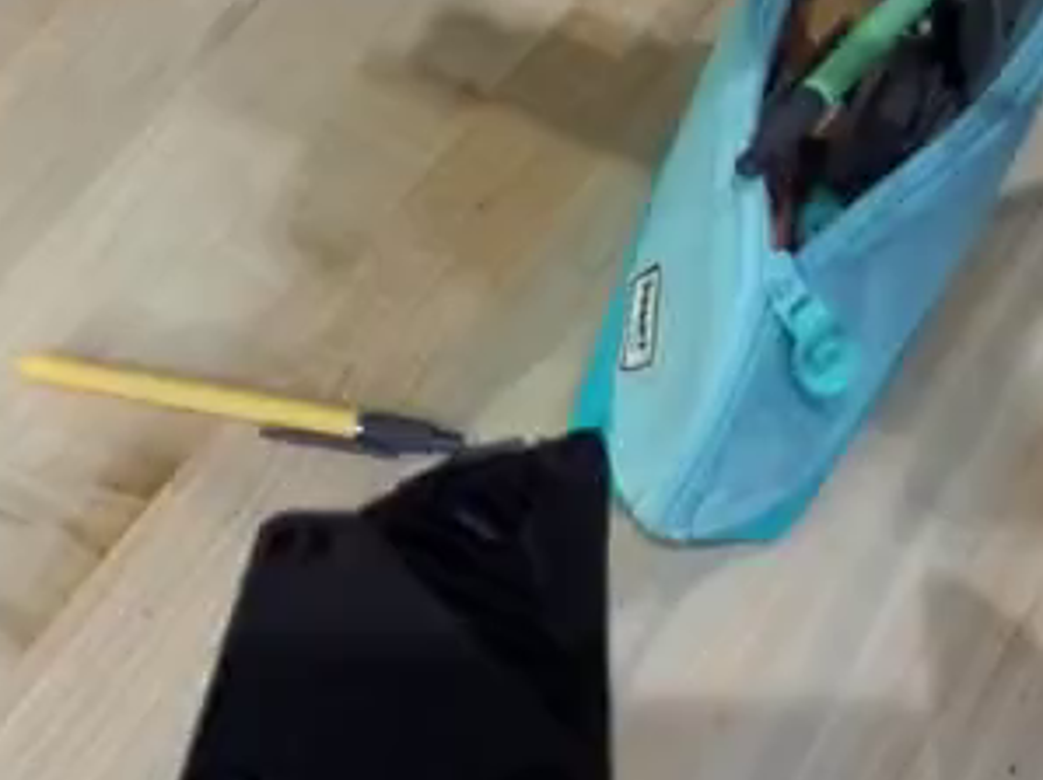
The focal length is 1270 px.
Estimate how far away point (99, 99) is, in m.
0.449
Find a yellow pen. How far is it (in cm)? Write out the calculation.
Pixel: (187, 393)
Endpoints: (22, 369), (463, 448)
Apparent span = √((463 - 22)² + (448 - 369)²) = 448 px
True span ≈ 14.5 cm
Distance from the camera = focal length · true span / apparent span = 1270 · 14.5 / 448 = 41.1 cm
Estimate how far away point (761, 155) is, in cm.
33.9
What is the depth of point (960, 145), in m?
0.350
